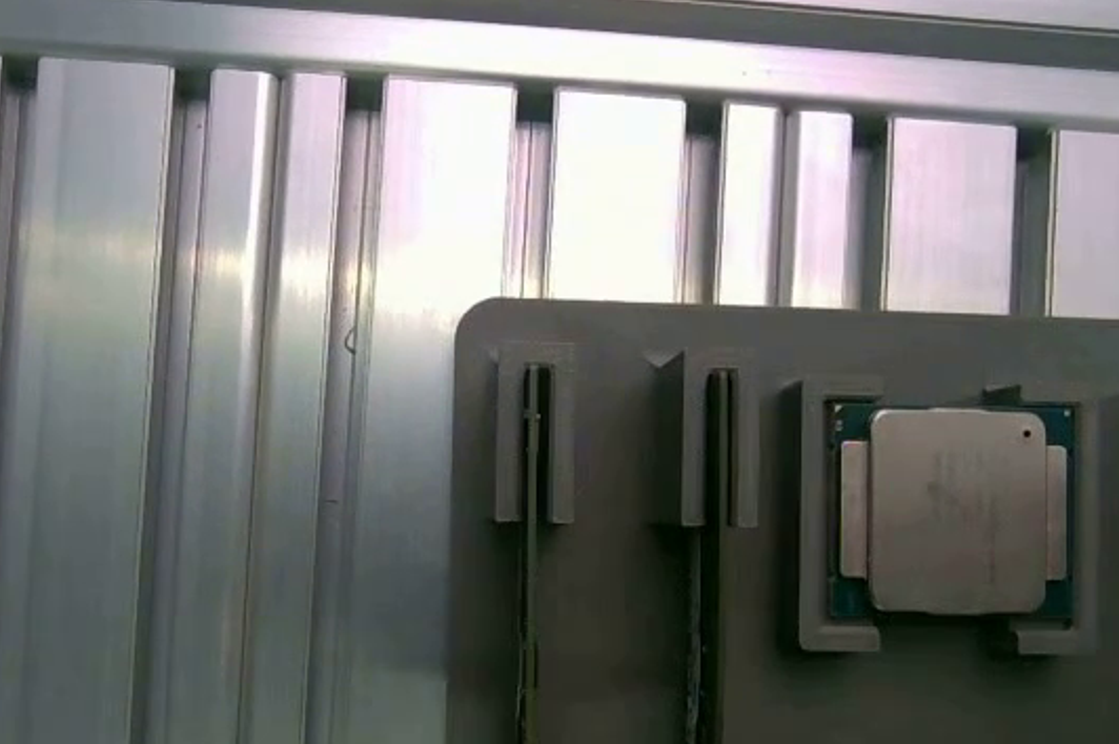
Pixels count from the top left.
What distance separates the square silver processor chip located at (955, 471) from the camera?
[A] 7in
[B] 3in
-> [A] 7in
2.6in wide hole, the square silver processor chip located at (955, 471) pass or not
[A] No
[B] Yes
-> [B] Yes
